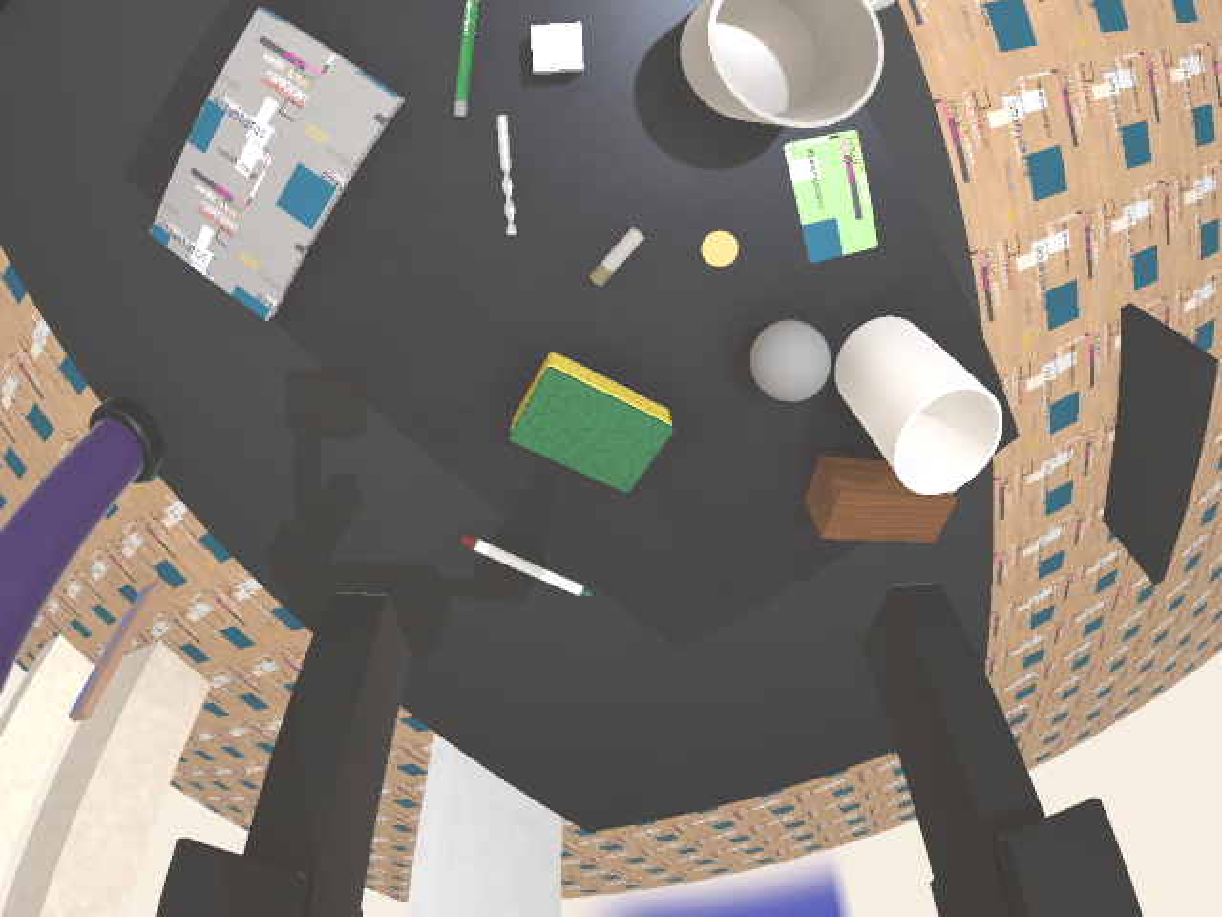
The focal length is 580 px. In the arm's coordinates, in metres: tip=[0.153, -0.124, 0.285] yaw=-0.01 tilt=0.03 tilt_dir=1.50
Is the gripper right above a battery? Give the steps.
Battery: pixel (617, 256)
Spot straight below the gripper: (611, 260)
Gap right in the picture ≈ 0.004 m
Gap up in the picture ≈ 0.002 m
Picture right, in the arm's axes = (cos(yaw), sin(yaw)) = (cos(-0.01), sin(-0.01)) = (1.000, -0.010)
Picture up, in the arm's axes = (-sin(yaw), cos(yaw)) = (0.010, 1.000)
Move = gap right × picture right + gap up × picture up = 0.004 × (1.000, -0.010) + 0.002 × (0.010, 1.000) = (0.004, 0.002) m
Target = tip + move = (0.153, -0.124) + (0.004, 0.002) = (0.157, -0.122) m
Length of the move = √(0.004² + 0.002²) = 0.004 m
Lined up (within 0.02 m)? 0.004 < 0.02, so yes
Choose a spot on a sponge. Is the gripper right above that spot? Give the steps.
Sponge: pixel (590, 423)
Spot straight below the gripper: (611, 260)
Gap right in the picture ≈ -0.014 m
Gap up in the picture ≈ -0.111 m
Picture right, in the arm's axes = (cos(yaw), sin(yaw)) = (cos(-0.01), sin(-0.01)) = (1.000, -0.010)
Picture up, in the arm's axes = (-sin(yaw), cos(yaw)) = (0.010, 1.000)
Move = gap right × picture right + gap up × picture up = -0.014 × (1.000, -0.010) + (-0.111) × (0.010, 1.000) = (-0.015, -0.111) m
Target = tip + move = (0.153, -0.124) + (-0.015, -0.111) = (0.138, -0.235) m
Length of the move = √((-0.015)² + (-0.111)²) = 0.112 m
Lined up (within 0.02 m)? 0.112 ≥ 0.02, so no
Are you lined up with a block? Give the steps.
Block: pixel (556, 48)
Spot straight below the gripper: (611, 260)
Gap right in the picture ≈ -0.032 m
Gap up in the picture ≈ 0.136 m
Picture right, in the arm's axes = (cos(yaw), sin(yaw)) = (cos(-0.01), sin(-0.01)) = (1.000, -0.010)
Picture up, in the arm's axes = (-sin(yaw), cos(yaw)) = (0.010, 1.000)
Move = gap right × picture right + gap up × picture up = -0.032 × (1.000, -0.010) + 0.136 × (0.010, 1.000) = (-0.031, 0.136) m
Target = tip + move = (0.153, -0.124) + (-0.031, 0.136) = (0.122, 0.012) m
Length of the move = √((-0.031)² + 0.136²) = 0.139 m
Lined up (within 0.02 m)? 0.139 ≥ 0.02, so no
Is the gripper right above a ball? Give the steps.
Ball: pixel (791, 360)
Spot straight below the gripper: (611, 260)
Gap right in the picture ≈ 0.115 m
Gap up in the picture ≈ -0.051 m
Picture right, in the arm's axes = (cos(yaw), sin(yaw)) = (cos(-0.01), sin(-0.01)) = (1.000, -0.010)
Picture up, in the arm's axes = (-sin(yaw), cos(yaw)) = (0.010, 1.000)
Move = gap right × picture right + gap up × picture up = 0.115 × (1.000, -0.010) + (-0.051) × (0.010, 1.000) = (0.114, -0.052) m
Target = tip + move = (0.153, -0.124) + (0.114, -0.052) = (0.267, -0.176) m
Length of the move = √(0.114² + (-0.052)²) = 0.125 m
Lined up (within 0.02 m)? 0.125 ≥ 0.02, so no
